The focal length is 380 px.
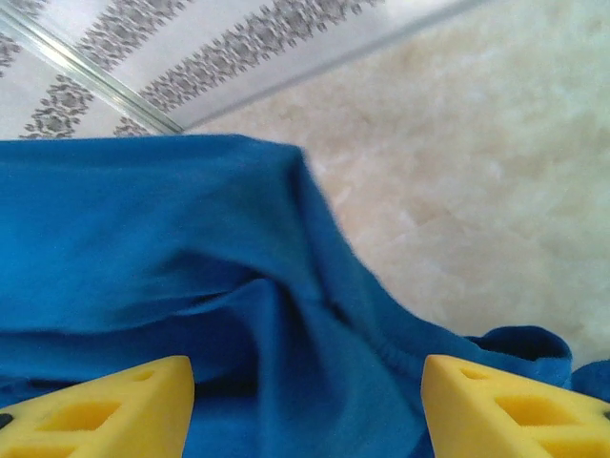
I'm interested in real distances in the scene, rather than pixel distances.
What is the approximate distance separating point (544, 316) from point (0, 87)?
0.866m

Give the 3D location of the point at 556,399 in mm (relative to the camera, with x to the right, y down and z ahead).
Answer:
(46, 31, 69)

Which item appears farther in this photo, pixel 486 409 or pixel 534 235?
pixel 534 235

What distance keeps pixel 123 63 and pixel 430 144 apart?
63.7 cm

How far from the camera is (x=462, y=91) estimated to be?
1.222ft

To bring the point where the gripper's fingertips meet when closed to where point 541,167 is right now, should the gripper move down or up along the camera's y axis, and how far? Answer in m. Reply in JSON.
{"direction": "up", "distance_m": 0.087}

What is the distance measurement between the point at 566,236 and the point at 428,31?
1.020 feet

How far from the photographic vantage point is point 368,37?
0.525 metres

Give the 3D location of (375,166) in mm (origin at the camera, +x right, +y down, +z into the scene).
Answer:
(75, -72, 406)

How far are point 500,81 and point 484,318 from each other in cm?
22.5

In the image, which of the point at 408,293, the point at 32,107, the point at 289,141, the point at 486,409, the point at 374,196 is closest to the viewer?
the point at 486,409

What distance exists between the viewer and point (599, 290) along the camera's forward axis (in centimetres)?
23.4

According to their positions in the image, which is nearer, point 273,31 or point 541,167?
point 541,167

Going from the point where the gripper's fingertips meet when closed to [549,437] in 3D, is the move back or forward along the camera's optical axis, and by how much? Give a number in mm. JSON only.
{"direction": "back", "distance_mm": 35}

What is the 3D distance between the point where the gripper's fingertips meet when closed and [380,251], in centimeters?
27.1

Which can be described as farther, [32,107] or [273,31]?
[32,107]

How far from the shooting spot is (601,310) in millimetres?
229

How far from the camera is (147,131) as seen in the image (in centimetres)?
84.9

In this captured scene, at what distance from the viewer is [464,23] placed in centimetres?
41.2

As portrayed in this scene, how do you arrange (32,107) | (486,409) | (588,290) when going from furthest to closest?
(32,107)
(588,290)
(486,409)

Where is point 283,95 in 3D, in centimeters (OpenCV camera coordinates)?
(-3.5, -22.0, 60.1)

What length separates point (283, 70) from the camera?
0.627m

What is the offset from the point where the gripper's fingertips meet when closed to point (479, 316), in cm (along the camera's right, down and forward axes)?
(12.7, 2.6, 18.0)

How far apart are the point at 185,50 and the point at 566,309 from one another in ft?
2.184

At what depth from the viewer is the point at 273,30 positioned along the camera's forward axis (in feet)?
1.843

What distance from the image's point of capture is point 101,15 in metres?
0.623

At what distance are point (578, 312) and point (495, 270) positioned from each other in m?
0.058
